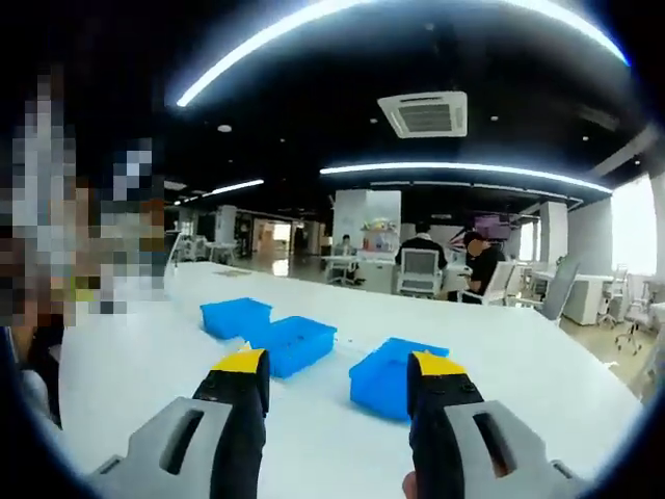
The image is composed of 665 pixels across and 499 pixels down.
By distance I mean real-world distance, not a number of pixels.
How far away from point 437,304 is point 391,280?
231.7 centimetres

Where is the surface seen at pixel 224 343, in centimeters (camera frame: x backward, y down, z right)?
(-42.6, 21.1, -25.4)

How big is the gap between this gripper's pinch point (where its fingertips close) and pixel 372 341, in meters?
0.439

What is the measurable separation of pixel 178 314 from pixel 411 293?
2.514 metres

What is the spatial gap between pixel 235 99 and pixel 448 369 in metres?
2.977

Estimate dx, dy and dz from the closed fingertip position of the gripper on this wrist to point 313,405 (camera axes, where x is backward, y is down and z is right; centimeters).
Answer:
(-14.4, 17.8, -4.6)

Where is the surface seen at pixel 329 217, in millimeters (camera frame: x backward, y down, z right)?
(-4657, -713, -133)

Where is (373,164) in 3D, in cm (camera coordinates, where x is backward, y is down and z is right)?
(-362.9, -152.1, 65.7)

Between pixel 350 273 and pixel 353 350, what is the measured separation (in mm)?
3364

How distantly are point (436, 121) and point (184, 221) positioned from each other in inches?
223.74

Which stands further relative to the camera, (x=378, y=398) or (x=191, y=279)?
(x=191, y=279)

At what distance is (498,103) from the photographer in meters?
1.423

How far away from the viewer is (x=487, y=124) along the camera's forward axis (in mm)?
1838

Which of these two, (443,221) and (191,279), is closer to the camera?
(191,279)

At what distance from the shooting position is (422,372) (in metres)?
0.082

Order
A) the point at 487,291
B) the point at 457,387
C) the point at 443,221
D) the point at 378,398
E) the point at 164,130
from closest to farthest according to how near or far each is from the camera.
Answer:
the point at 457,387 < the point at 378,398 < the point at 487,291 < the point at 164,130 < the point at 443,221

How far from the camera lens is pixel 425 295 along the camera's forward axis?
2.495 metres

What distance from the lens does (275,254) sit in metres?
4.630

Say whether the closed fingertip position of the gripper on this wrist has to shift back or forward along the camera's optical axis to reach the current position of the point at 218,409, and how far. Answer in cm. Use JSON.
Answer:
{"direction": "back", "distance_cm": 7.4}

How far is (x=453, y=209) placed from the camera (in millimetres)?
4575

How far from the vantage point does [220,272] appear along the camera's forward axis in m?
1.306

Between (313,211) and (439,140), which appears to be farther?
(313,211)

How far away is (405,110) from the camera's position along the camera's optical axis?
6.275ft

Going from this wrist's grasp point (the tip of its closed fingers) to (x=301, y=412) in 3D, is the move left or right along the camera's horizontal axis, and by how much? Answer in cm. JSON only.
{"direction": "left", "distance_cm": 6.1}

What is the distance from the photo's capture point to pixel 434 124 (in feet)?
6.643

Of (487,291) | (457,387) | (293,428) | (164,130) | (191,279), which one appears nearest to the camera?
(457,387)

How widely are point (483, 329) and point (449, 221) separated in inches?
180.37
